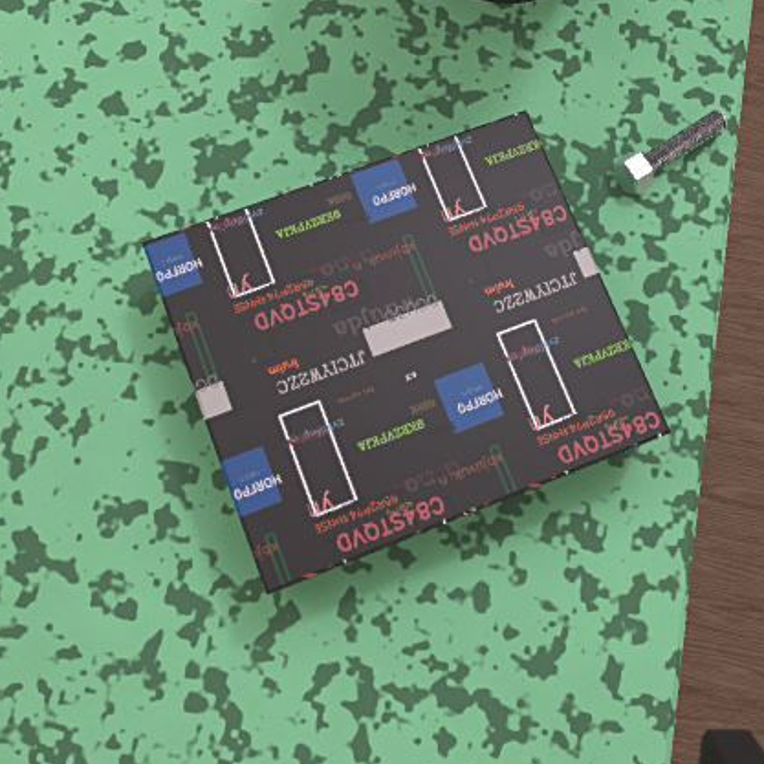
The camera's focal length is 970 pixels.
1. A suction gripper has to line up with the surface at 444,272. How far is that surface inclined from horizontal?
0°
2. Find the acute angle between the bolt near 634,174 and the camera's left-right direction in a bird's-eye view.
33°
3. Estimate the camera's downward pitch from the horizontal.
79°
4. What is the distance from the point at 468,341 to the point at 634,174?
69 mm
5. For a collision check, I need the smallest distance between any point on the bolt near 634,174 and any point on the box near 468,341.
24 mm
